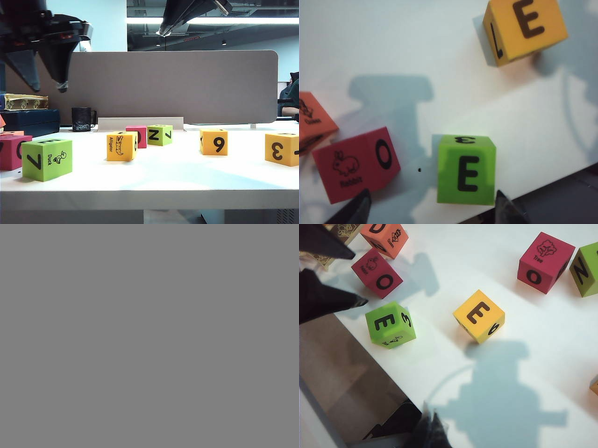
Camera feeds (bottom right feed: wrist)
> You're looking through the wrist camera. How would you move to aim straight at the tree at (545, 261)?
Right by 0.127 m; up by 0.018 m.
> How far is the magenta block at (377, 273) from the end of the gripper fingers?
0.298 m.
> From the tips of the fingers, how far forward along the approach axis is the tree at (545, 261)?
0.227 m.
